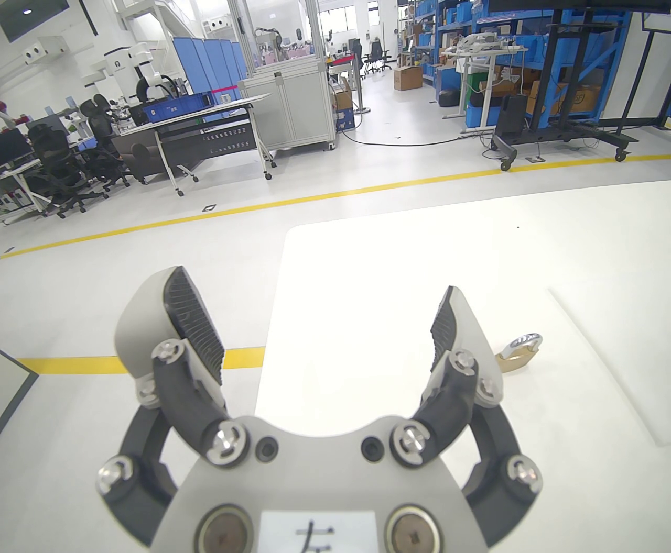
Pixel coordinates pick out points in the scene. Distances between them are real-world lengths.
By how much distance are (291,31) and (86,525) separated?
4.149m

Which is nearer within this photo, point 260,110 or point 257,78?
point 257,78

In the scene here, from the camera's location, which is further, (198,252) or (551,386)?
(198,252)

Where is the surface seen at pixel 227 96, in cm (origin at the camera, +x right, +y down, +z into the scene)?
(-109.1, -200.0, 268.0)

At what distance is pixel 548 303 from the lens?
0.310 m

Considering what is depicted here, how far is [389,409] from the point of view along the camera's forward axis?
26.0 cm

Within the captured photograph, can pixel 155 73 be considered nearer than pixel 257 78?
No

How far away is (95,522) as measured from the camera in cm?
82.6

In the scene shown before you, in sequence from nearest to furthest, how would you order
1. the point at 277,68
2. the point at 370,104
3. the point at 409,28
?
the point at 277,68 → the point at 370,104 → the point at 409,28

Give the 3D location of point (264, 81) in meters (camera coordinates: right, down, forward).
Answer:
(-0.715, -2.282, 2.822)

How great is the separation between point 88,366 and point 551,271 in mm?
2014

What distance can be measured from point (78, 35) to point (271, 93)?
17.561 feet

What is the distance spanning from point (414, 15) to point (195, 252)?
792.4 cm

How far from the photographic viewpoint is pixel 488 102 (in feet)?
8.178

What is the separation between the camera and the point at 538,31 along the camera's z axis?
2494mm

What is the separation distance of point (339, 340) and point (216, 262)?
5.897ft

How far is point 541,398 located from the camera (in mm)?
239

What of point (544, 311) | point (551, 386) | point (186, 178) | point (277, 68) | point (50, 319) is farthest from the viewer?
point (186, 178)

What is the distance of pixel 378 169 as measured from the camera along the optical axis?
8.348 feet

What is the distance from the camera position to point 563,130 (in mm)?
2044

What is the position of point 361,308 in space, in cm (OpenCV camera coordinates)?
(5.0, 4.4, 35.5)

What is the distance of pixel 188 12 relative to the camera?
553.7 centimetres

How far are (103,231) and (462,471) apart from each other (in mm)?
3799
